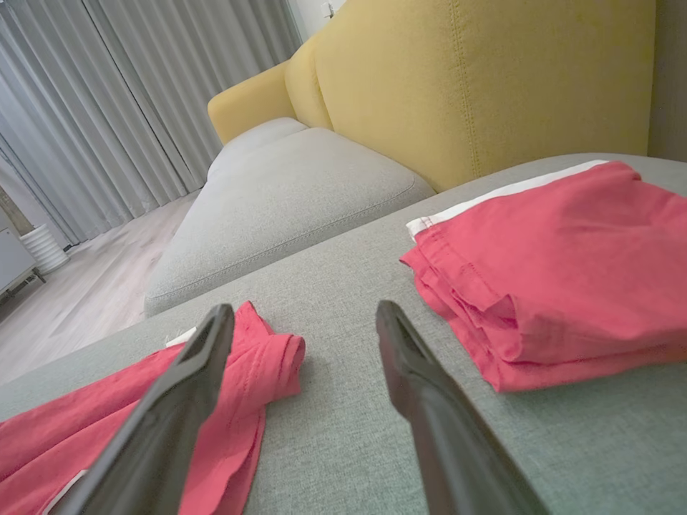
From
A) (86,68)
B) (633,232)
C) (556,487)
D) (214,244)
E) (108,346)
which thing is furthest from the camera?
(86,68)

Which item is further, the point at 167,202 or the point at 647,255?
the point at 167,202

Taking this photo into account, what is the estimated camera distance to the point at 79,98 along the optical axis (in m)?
2.912

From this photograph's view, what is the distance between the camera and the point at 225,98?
2.521 metres

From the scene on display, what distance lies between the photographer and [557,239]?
0.202m

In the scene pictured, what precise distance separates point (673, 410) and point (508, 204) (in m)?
0.143

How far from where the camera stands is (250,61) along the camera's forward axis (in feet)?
10.331

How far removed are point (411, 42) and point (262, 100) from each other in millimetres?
2208

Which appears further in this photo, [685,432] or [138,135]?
[138,135]

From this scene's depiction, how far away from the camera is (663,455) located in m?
0.137

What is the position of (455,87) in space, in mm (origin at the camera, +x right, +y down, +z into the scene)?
(153, -234, 527)

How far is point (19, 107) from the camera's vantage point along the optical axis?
2.809 m

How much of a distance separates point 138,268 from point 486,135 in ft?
6.281

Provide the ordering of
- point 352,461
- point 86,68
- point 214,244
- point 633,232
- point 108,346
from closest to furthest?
point 352,461 < point 633,232 < point 108,346 < point 214,244 < point 86,68

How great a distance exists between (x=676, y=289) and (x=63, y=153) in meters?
4.070

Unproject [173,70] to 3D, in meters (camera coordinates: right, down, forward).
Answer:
(-1.477, -1.634, 3.027)

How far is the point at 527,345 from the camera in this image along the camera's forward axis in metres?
0.157

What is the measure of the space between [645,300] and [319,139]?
1.052 metres

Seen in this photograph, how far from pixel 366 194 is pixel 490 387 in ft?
1.516

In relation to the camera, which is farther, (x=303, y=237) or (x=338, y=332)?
(x=303, y=237)

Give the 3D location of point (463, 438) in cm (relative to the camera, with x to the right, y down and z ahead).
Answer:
(2.3, 3.5, 6.8)

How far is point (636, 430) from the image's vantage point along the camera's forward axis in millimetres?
148

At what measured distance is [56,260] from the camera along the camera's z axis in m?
2.654
